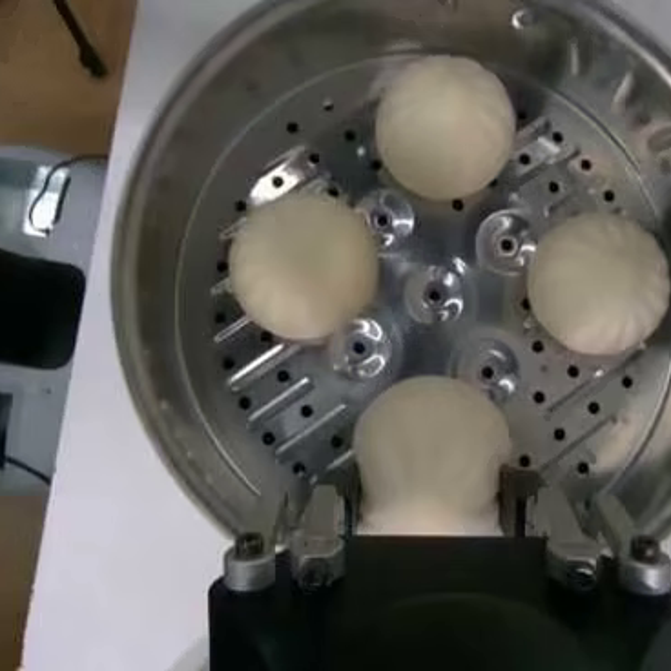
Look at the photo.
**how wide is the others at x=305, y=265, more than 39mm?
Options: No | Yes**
Yes

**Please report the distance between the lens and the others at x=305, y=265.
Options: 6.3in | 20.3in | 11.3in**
11.3in

